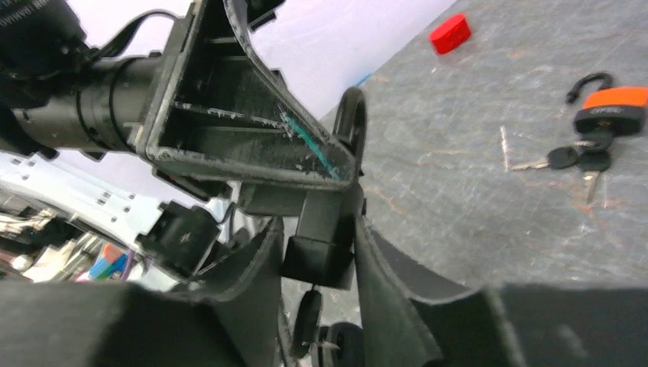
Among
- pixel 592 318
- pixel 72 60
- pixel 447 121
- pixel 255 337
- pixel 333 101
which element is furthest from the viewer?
pixel 333 101

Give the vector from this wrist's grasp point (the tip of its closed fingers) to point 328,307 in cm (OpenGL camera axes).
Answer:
(0.8, -11.8, -21.3)

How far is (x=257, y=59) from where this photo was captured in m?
0.15

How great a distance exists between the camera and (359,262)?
12.3 centimetres

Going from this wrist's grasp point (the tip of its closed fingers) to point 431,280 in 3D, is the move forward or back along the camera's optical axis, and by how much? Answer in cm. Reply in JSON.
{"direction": "back", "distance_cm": 7.3}

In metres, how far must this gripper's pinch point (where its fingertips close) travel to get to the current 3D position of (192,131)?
0.07

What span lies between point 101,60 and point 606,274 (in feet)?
1.18

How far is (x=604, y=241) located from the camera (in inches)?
9.63

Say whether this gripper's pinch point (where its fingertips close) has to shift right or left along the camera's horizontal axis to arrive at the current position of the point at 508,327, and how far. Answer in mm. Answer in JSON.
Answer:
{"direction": "right", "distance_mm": 19}

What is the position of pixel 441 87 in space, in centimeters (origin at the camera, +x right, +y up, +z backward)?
(17.8, 14.6, -49.3)

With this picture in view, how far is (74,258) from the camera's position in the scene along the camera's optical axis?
1.10 meters

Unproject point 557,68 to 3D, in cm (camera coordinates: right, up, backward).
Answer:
(27.2, 13.5, -37.8)

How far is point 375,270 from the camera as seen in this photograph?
0.09 m

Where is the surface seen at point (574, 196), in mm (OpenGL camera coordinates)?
(214, -10, -278)

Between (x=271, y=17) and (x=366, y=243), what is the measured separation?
7.52 inches

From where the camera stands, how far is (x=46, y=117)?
0.19m

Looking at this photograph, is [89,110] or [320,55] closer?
[89,110]

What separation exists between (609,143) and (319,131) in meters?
0.28

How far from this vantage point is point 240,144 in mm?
141

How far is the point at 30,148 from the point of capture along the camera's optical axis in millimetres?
216

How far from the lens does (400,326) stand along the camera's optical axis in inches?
2.39

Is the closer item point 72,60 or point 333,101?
point 72,60

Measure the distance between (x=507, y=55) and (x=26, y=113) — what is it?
51.5 cm

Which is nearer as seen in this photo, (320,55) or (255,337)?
(255,337)

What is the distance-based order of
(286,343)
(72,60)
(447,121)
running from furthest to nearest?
1. (447,121)
2. (286,343)
3. (72,60)

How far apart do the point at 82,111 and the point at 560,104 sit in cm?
41.9

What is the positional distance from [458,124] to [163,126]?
0.38m
